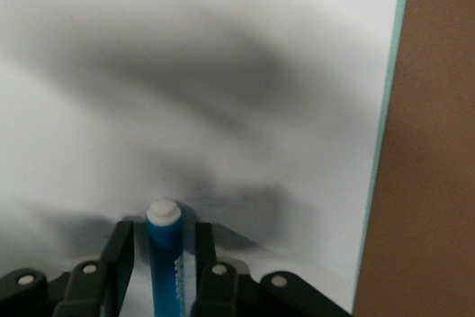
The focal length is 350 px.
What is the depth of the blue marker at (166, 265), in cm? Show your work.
Actual span ~ 1.4 cm
Endpoints: (150, 266), (182, 265)
Span in the image = sqrt((182 - 150)**2 + (266 - 265)**2) = 32 px
Distance from the camera = focal length * actual span / span in the image = 350 * 1.4 / 32 = 15.3 cm
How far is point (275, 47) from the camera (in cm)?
13.7
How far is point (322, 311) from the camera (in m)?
0.096
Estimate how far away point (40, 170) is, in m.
0.160
